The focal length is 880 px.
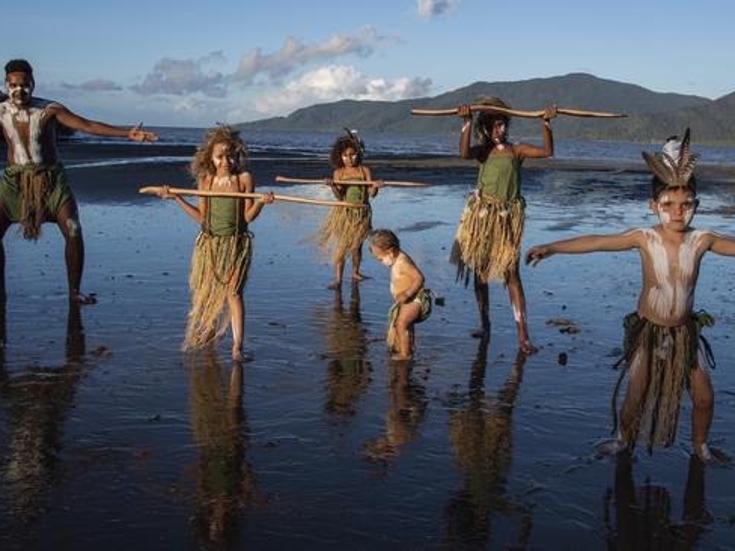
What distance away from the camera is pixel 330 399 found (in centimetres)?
543

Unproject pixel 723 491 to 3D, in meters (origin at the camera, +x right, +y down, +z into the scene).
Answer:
(1.71, 1.03, 4.15)

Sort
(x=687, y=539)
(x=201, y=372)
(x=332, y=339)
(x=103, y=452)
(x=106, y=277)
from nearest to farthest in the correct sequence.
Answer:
1. (x=687, y=539)
2. (x=103, y=452)
3. (x=201, y=372)
4. (x=332, y=339)
5. (x=106, y=277)

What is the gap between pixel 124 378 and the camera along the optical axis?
5.71 meters

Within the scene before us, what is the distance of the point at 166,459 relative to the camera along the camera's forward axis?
4363mm

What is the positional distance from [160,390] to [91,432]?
81 centimetres

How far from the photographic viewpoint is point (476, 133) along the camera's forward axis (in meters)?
7.21

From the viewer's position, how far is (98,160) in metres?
32.6

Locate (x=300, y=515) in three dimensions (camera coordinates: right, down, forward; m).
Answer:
(-0.29, 1.03, 3.78)

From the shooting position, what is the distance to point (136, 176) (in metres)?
24.5

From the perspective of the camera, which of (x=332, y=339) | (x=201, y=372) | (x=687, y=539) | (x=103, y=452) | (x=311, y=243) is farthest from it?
(x=311, y=243)

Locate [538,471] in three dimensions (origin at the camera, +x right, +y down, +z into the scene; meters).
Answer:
(0.85, 0.98, 4.34)

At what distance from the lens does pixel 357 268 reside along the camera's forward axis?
9.82 m

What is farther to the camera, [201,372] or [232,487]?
[201,372]

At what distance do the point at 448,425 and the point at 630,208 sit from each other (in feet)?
54.4

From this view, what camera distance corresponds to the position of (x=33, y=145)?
795 centimetres

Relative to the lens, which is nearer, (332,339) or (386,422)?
(386,422)

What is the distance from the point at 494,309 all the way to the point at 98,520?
17.0 ft

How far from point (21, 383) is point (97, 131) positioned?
307 cm

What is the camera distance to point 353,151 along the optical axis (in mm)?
9948

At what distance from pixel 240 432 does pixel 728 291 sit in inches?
261

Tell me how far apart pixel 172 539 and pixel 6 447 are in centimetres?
137
